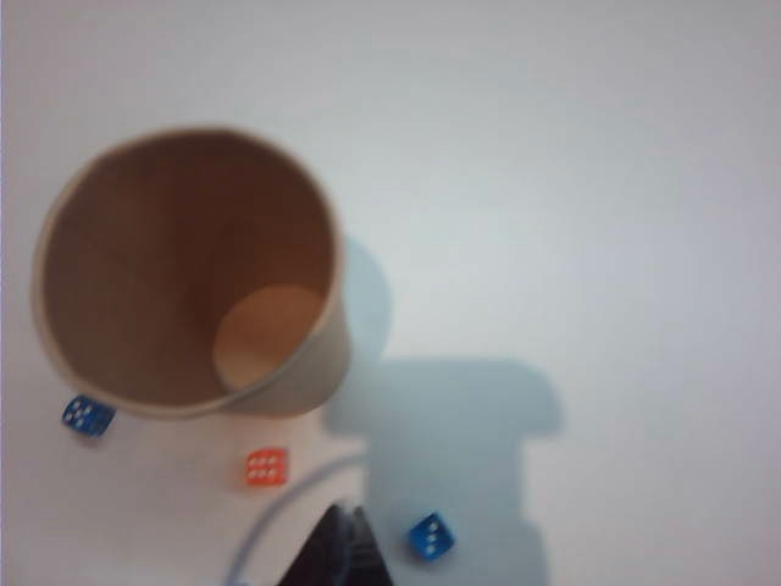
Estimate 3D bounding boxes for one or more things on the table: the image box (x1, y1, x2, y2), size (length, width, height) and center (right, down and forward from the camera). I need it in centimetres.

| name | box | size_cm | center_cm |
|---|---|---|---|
| beige cup | [32, 128, 349, 418] | [7.4, 6.9, 9.2] | [-4.5, 0.7, 17.3] |

